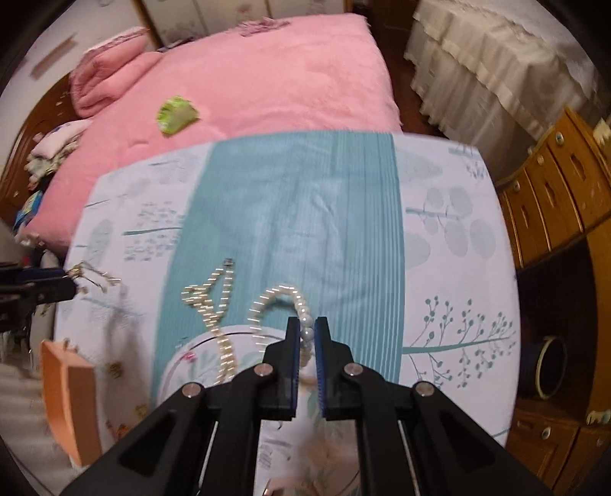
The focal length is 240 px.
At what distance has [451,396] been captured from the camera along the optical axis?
0.15 meters

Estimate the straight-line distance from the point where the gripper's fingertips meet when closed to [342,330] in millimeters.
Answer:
60

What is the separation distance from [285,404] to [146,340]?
8.05 inches

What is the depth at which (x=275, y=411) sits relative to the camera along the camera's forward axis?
0.222ft

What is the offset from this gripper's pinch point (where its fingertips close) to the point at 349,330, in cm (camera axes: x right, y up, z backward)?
(3.3, -1.7, -4.9)

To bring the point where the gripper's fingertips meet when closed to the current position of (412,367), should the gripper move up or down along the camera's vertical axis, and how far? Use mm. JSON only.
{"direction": "down", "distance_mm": 48}

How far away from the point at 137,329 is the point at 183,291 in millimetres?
77

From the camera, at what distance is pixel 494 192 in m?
0.20

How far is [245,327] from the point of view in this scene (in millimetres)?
188

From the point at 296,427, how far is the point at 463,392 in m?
0.15

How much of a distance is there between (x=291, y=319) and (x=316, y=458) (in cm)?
13.7

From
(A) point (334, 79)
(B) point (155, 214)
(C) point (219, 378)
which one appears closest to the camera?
(C) point (219, 378)

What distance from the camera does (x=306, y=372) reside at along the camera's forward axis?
0.17m

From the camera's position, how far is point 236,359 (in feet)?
0.59

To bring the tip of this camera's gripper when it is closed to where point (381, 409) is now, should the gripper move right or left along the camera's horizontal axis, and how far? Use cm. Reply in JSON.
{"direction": "right", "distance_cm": 2.2}

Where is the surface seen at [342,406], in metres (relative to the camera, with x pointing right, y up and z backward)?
(0.012, -0.048, -0.067)

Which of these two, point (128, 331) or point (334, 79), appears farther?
point (334, 79)

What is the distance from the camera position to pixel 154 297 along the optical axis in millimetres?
207

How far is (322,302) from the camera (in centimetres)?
18.8

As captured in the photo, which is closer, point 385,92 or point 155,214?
point 155,214

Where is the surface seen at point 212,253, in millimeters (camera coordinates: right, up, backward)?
(-92, 9, -215)

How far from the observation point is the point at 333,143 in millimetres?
243

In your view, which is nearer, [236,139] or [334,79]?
[236,139]

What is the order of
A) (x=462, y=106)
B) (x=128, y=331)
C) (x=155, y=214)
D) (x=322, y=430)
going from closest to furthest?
(x=322, y=430)
(x=128, y=331)
(x=155, y=214)
(x=462, y=106)

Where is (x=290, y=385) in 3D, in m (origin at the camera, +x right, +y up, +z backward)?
(-0.006, -0.044, -0.076)

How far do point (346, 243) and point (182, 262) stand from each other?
16.3 cm

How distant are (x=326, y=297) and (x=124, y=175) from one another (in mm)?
386
